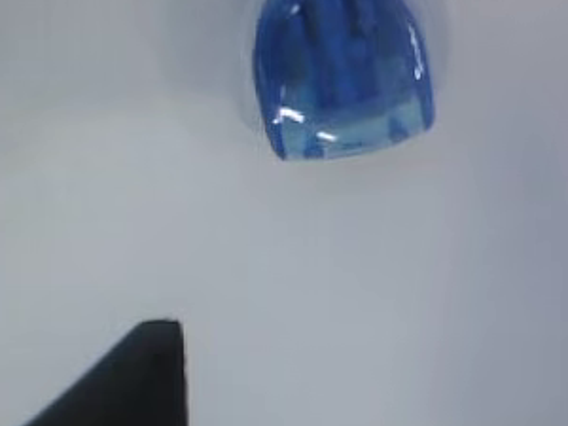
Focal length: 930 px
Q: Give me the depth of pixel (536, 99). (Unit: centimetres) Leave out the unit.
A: 20.6
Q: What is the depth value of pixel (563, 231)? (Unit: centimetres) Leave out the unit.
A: 22.0
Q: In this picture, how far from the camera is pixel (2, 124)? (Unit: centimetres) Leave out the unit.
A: 21.0
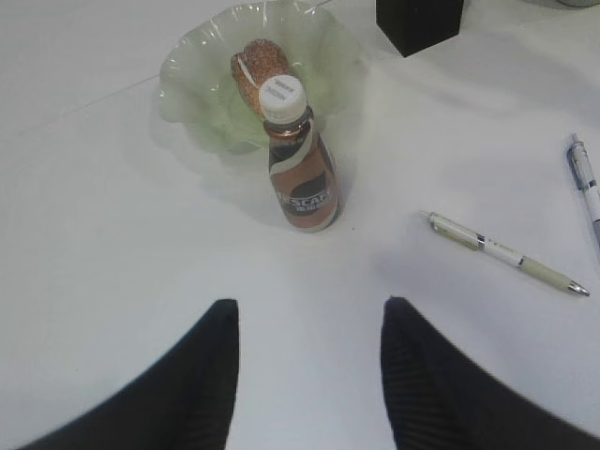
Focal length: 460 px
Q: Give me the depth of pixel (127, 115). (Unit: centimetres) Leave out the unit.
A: 55.5
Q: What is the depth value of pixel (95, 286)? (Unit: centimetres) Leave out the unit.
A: 44.8
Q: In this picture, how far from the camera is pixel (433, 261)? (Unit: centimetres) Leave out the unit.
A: 40.4
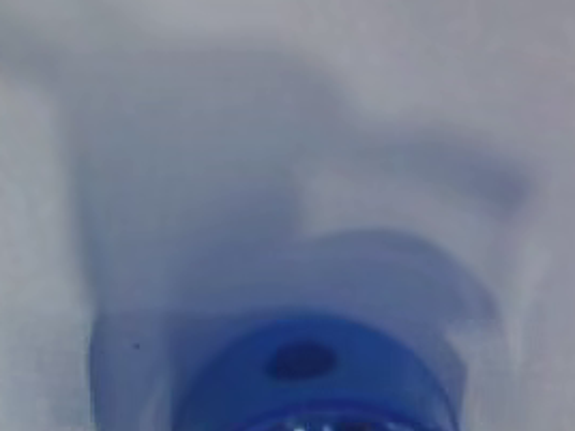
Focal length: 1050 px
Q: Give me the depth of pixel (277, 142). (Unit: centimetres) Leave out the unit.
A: 11.2
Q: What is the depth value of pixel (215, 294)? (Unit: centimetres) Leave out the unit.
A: 12.0
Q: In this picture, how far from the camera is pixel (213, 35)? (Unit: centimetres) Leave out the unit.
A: 10.7
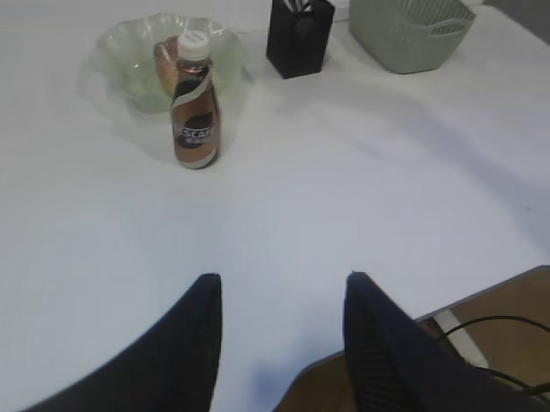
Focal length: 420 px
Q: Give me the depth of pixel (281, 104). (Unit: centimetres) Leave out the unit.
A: 63.3
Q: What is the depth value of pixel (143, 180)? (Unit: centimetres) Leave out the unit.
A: 50.9
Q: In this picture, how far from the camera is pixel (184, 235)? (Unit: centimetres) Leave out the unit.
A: 46.3
